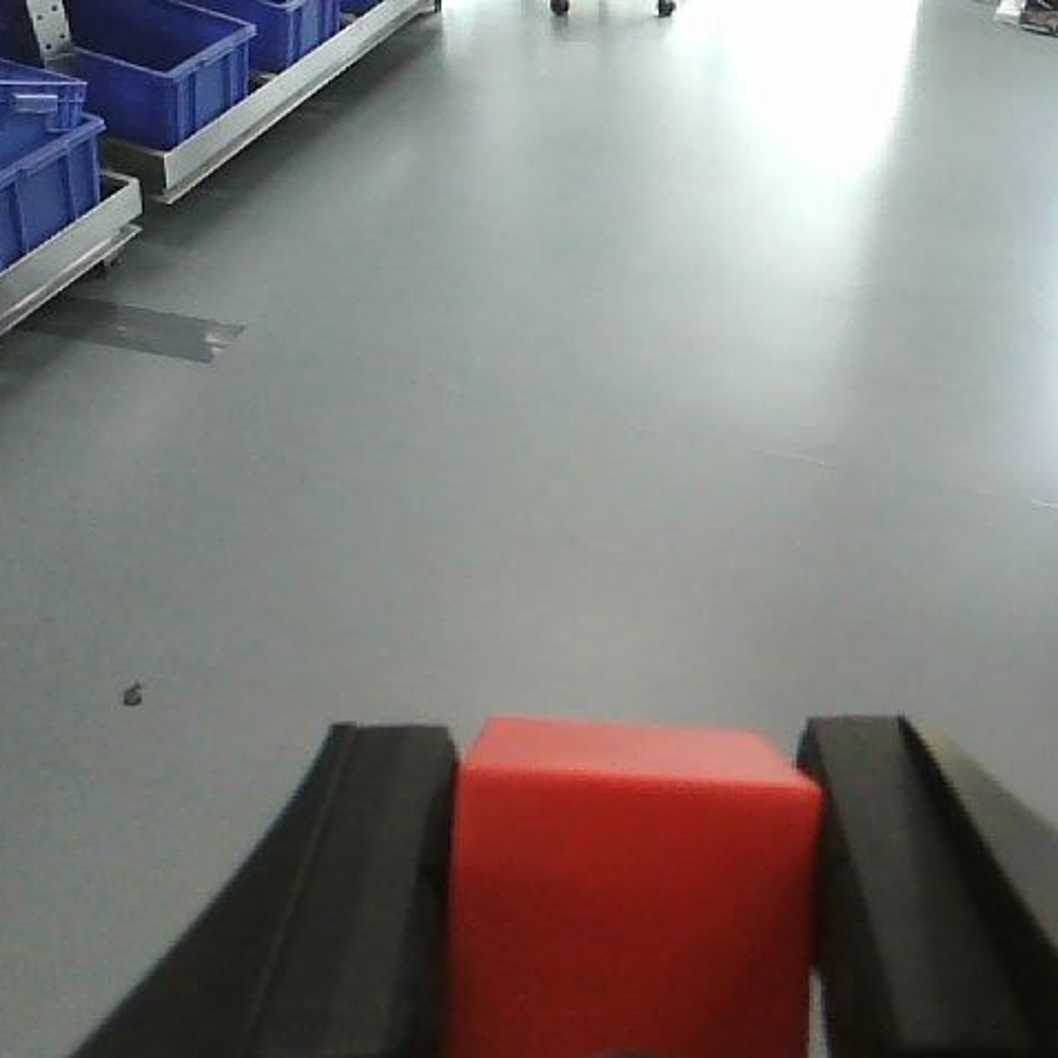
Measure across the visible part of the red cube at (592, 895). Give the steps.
Physical span ≈ 3.4 cm
Edge pixels: (450, 888), (812, 907)
Apparent span = sqrt((812 - 450)^2 + (907 - 888)^2) = 362 px
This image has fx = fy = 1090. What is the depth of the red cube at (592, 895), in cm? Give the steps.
Distance = focal length * physical span / apparent span = 1090 * 3.4 / 362 = 10.2 cm
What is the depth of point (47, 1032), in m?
1.085
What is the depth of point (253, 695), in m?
1.416
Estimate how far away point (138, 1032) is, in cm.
7.3
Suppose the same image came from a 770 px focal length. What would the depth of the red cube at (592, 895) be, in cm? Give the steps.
Distance = focal length * physical span / apparent span = 770 * 3.4 / 362 = 7.2 cm
